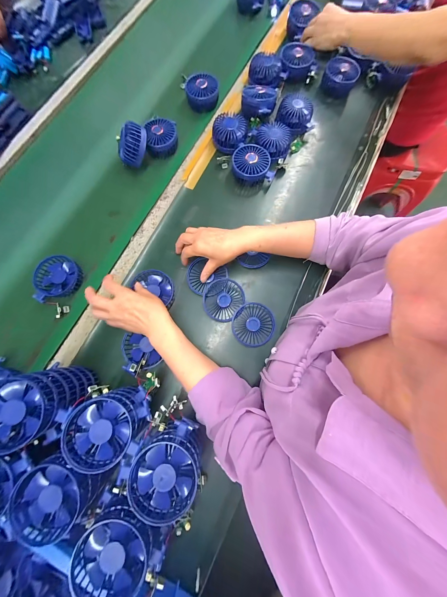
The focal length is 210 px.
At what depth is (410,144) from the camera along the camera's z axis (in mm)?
743

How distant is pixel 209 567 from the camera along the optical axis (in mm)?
365

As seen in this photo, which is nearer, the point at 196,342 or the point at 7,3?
the point at 196,342

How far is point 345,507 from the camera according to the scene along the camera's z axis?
0.14 m

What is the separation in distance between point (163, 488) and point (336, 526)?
228 mm

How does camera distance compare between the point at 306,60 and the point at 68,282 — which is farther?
the point at 306,60

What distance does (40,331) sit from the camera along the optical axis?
0.44 meters

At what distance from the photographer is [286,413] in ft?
0.74

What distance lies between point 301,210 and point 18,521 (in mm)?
711

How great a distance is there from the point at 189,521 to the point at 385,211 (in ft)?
5.36

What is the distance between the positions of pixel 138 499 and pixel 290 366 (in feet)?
0.89

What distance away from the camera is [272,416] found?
25.2 cm

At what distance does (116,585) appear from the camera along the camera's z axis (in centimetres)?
26.1

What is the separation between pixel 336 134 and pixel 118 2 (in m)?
0.78

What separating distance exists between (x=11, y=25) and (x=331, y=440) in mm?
1202

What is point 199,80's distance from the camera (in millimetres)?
529

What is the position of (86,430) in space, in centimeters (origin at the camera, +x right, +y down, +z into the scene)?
(-19.8, 19.0, 30.3)

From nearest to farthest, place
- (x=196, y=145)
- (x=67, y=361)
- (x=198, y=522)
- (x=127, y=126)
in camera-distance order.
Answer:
(x=198, y=522)
(x=67, y=361)
(x=127, y=126)
(x=196, y=145)

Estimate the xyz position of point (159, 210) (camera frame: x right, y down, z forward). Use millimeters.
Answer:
(-150, -206, 494)

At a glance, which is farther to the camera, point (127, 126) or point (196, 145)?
point (196, 145)

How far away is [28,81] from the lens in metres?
0.58

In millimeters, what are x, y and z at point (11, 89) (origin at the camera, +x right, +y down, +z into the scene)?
(-587, -580, 582)

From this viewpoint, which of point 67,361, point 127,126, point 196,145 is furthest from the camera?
point 196,145
